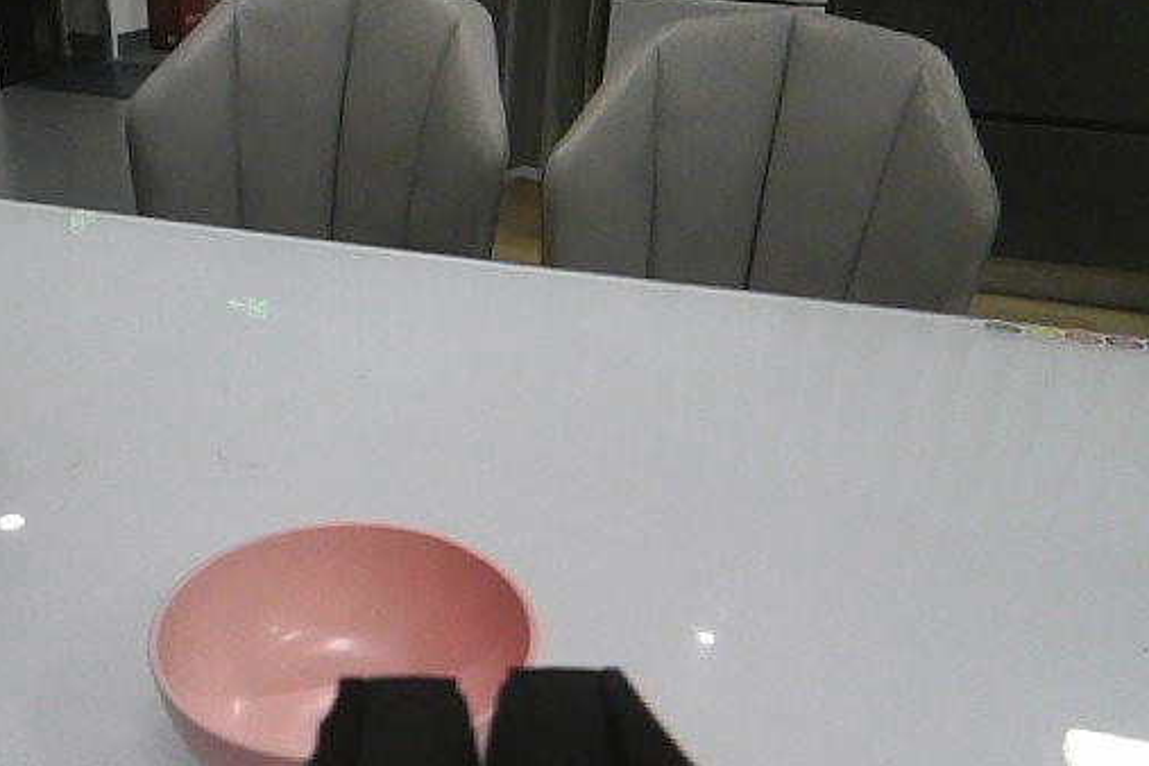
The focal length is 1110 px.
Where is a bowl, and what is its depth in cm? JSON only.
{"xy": [304, 608], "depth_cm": 44.0}
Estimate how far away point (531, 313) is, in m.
0.831
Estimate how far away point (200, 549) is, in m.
0.531
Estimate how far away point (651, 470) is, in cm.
62.2
